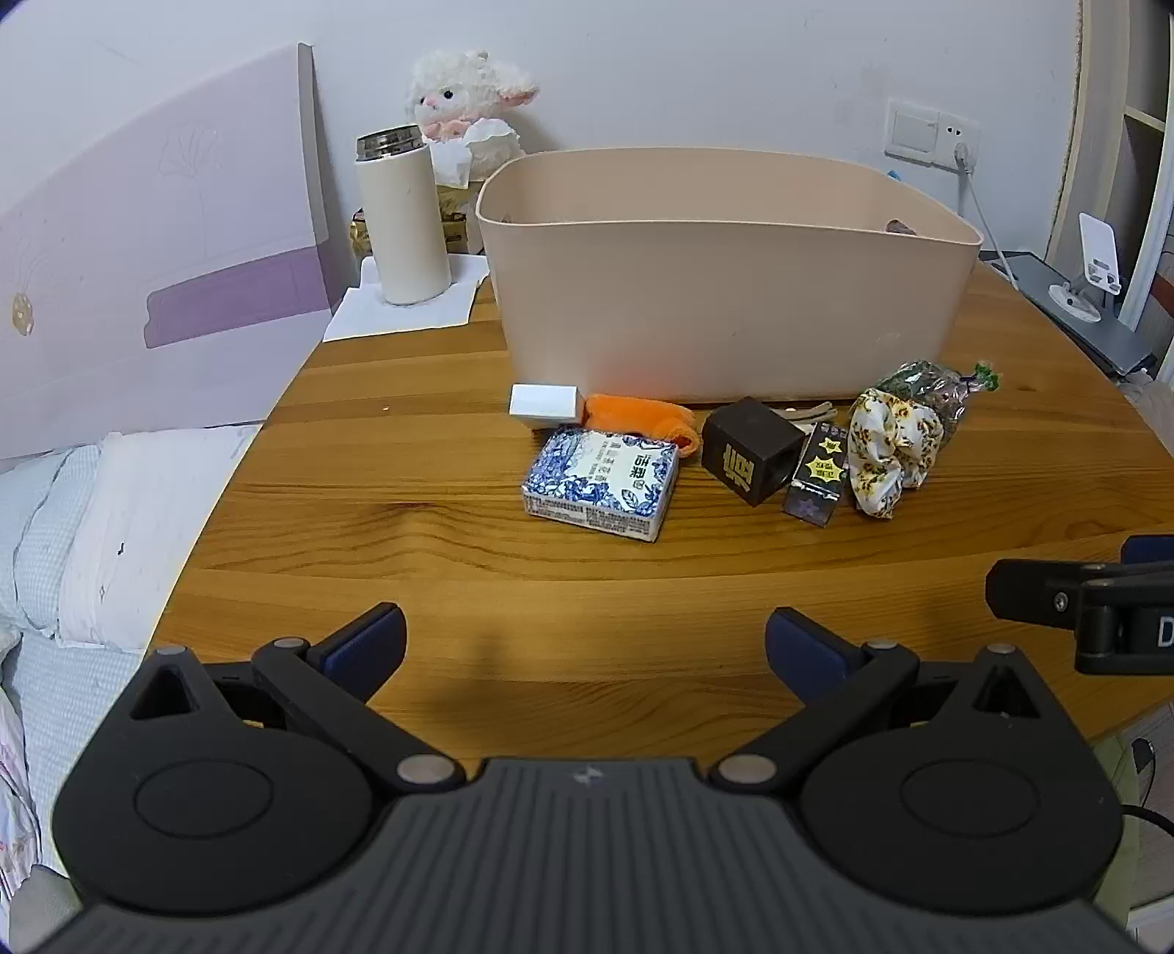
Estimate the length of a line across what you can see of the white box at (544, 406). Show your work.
True span ≈ 3.5 cm
Opposite edges: (510, 406), (583, 406)
Span in pixels = 583 - 510 = 73 px
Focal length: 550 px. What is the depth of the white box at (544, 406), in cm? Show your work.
Distance = focal length * true span / span in pixels = 550 * 3.5 / 73 = 26.4 cm
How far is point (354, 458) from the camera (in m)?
0.308
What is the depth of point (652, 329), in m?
0.272
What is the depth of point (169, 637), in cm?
21.5
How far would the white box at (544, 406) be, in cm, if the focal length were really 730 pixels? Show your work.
Distance = focal length * true span / span in pixels = 730 * 3.5 / 73 = 35.0 cm
